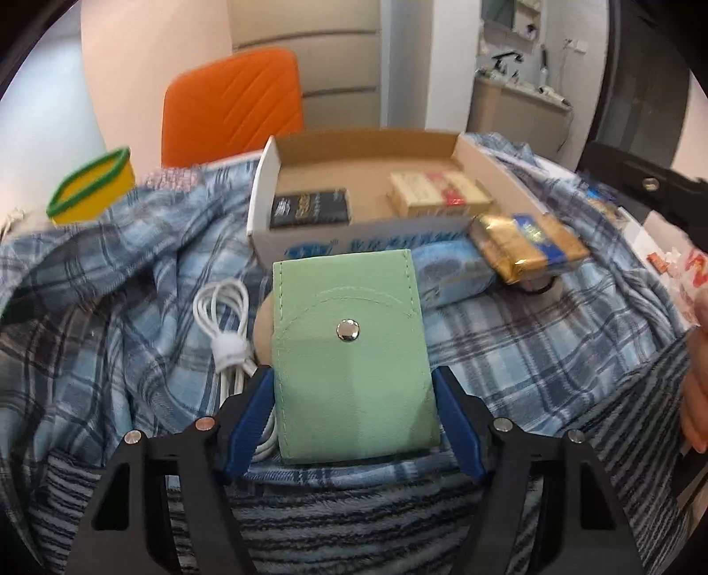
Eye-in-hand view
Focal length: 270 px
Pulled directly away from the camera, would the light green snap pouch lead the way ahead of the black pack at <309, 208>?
no
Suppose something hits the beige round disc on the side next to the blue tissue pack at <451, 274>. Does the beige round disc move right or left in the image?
left
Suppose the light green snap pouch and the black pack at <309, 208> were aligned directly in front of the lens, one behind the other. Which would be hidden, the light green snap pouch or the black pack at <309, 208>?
the black pack
